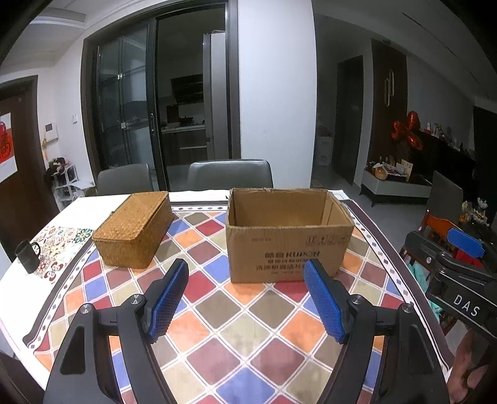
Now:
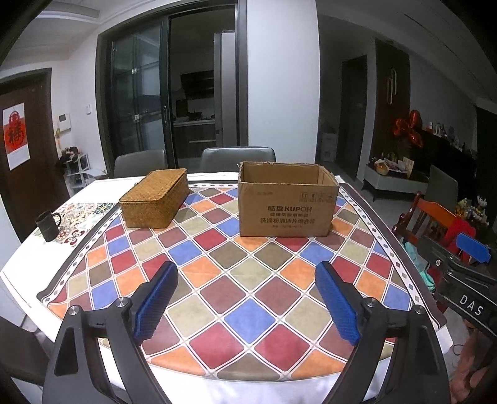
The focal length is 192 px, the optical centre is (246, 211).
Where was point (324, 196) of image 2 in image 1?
[336, 239]
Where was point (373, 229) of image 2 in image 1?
[385, 260]
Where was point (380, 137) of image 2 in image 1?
[377, 140]
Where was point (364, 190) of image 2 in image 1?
[362, 195]
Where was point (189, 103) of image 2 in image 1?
[180, 109]
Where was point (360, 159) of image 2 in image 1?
[357, 163]
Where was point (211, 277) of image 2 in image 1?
[198, 340]
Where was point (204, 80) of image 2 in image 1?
[195, 85]
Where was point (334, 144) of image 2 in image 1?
[330, 148]
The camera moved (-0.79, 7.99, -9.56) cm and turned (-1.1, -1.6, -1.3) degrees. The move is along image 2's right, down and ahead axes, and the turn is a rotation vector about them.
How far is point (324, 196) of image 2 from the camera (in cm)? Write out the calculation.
Match in image 1: (336, 239)
Lens distortion: too large to triangulate
Estimated depth ≈ 40.7 cm
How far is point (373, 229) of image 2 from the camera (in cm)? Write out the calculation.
Match in image 1: (385, 260)
Lens distortion: too large to triangulate
Estimated depth ≈ 49.1 cm
